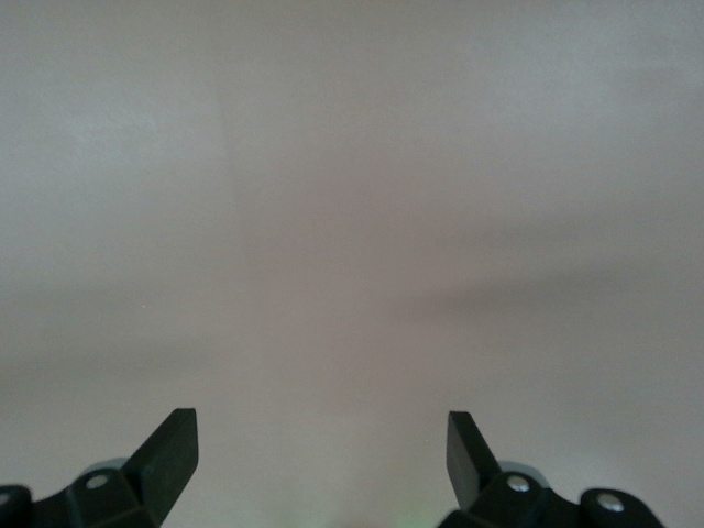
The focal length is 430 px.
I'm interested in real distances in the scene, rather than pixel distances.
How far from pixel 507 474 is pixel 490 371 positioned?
0.499 meters

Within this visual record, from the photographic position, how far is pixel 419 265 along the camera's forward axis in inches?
21.28

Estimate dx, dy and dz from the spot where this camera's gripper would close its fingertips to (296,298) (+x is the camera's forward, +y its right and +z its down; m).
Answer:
(0.380, -0.064, -0.018)

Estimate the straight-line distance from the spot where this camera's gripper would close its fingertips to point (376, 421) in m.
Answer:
0.457

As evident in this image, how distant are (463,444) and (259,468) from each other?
557 mm

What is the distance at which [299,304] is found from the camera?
0.546 m

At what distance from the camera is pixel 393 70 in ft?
1.588

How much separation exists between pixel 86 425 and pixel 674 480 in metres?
0.856

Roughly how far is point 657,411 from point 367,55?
62.7 centimetres

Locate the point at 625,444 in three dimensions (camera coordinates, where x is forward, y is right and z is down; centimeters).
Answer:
(61.7, 39.6, 26.2)

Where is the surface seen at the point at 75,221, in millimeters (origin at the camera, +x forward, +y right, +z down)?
(509, -337, -53)

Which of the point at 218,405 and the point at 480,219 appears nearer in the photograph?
the point at 480,219

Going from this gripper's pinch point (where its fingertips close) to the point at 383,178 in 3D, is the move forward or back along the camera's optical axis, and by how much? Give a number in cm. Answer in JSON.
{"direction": "forward", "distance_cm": 34.9}

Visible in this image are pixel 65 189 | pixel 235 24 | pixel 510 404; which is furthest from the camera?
pixel 510 404

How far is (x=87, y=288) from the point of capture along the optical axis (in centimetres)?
52.9

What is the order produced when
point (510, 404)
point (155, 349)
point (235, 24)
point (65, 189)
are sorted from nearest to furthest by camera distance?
point (235, 24)
point (65, 189)
point (155, 349)
point (510, 404)

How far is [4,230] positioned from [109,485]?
54.9 centimetres

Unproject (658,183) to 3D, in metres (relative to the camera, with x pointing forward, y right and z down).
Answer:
(0.526, 0.379, -0.103)

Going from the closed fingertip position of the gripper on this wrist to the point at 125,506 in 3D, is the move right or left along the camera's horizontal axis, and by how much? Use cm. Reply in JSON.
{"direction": "left", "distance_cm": 4.2}

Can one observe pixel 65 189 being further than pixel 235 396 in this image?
No

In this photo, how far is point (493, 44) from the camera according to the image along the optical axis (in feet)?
1.578

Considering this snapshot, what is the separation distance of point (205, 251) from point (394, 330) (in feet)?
0.854

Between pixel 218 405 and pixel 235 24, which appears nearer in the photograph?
pixel 235 24

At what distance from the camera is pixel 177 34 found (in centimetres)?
46.5

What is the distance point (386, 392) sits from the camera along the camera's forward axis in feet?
1.906

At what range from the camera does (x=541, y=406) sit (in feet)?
1.955

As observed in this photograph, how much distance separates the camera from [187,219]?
514mm
